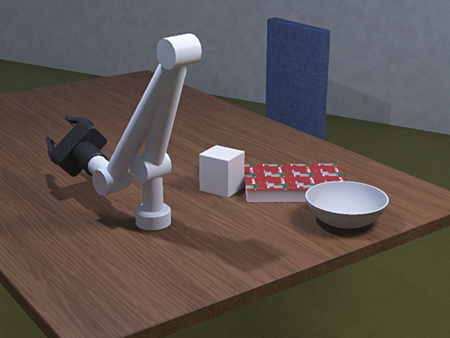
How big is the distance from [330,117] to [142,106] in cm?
288.0

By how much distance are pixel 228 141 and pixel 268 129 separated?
151 mm

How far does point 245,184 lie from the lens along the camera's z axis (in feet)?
5.324

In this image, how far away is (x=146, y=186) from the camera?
145.7 cm

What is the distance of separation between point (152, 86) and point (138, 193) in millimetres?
370

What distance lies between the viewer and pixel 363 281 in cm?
250.2

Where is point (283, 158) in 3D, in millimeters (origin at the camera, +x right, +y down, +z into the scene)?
(141, -25, 1846)

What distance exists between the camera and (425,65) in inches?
150.78

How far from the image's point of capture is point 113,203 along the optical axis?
160.1 centimetres

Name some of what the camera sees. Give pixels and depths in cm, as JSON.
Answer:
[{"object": "book", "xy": [286, 181], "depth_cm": 163.7}]

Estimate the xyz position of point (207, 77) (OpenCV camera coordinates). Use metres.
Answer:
(-0.103, -0.549, 4.538)

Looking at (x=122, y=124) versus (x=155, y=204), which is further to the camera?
(x=122, y=124)

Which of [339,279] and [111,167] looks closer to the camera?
[111,167]

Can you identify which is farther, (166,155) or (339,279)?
(339,279)

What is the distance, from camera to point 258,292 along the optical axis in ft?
4.232

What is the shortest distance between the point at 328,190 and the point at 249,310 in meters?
0.869

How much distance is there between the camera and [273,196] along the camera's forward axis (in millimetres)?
1600

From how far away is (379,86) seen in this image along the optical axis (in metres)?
3.993
